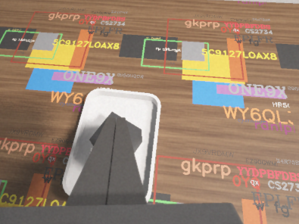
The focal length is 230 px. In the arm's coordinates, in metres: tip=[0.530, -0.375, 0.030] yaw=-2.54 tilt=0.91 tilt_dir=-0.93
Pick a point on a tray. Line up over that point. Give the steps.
Tray: at (125, 106)
Spot straight below the gripper: (120, 138)
Error right in the image ≈ 0.002 m
Error up in the image ≈ 0.049 m
Image right, in the arm's axes = (cos(yaw), sin(yaw)) = (cos(-2.54), sin(-2.54)) = (-0.824, -0.566)
Image up, in the arm's axes = (-sin(yaw), cos(yaw)) = (0.566, -0.824)
Move = error right · image right + error up · image up = 0.002 · (-0.824, -0.566) + 0.049 · (0.566, -0.824) = (0.026, -0.042) m
Target = tip + move = (0.530, -0.375) + (0.026, -0.042) = (0.556, -0.417) m
Length of the move = √(0.026² + (-0.042)²) = 0.049 m
Lined up to begin with (within 0.02 m)? 0.049 ≥ 0.02, so no
